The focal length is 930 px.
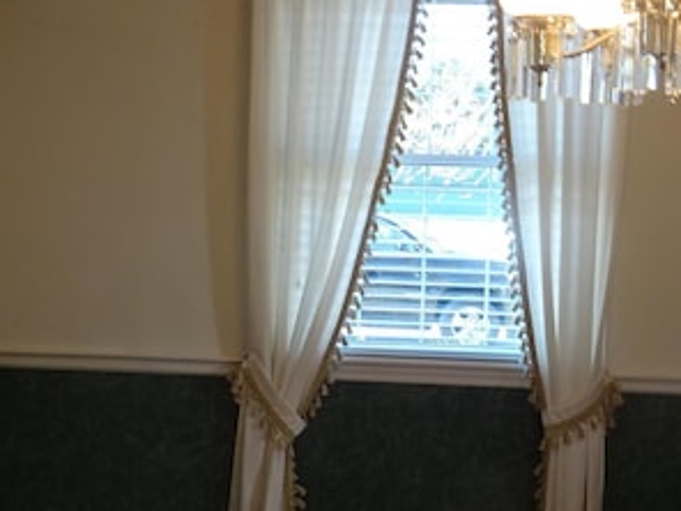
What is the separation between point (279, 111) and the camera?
132 inches

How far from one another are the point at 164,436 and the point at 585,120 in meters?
1.93

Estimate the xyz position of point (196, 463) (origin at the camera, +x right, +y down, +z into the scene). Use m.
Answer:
(-0.55, 0.79, 3.54)

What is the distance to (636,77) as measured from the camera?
5.74 ft

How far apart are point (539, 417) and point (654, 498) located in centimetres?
51

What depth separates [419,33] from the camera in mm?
3391

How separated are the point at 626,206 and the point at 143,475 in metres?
2.06

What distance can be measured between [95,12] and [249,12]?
0.58 metres

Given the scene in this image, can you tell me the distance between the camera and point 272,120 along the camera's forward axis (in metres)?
3.34

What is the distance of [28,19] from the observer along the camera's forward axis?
3419 millimetres

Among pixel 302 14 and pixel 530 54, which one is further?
pixel 302 14

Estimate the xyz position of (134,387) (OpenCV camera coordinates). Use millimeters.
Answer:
(-791, 506, 3525)

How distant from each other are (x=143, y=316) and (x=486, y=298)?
51.1 inches

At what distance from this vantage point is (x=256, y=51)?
131 inches

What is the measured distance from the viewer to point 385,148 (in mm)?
3359

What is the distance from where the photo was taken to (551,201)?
3.35 meters

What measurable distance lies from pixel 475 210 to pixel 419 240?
0.76 feet

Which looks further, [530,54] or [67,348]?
[67,348]

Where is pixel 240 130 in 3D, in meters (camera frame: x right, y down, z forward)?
(-0.38, -0.47, 3.45)

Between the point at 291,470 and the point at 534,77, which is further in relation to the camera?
the point at 291,470

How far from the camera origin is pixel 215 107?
3.44 meters
